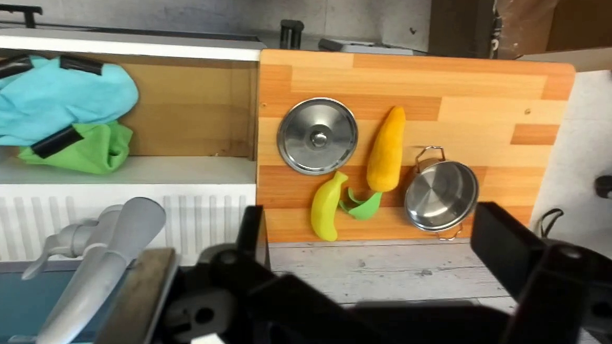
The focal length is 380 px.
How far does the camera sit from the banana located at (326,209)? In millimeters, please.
479 millimeters.

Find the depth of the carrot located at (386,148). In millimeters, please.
455 millimeters.

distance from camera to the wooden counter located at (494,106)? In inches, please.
19.0 inches.

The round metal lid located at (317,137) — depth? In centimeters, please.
46.6 centimeters.

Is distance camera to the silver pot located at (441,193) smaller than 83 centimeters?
Yes.

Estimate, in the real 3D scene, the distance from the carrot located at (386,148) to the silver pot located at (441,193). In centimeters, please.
9.9 centimeters.

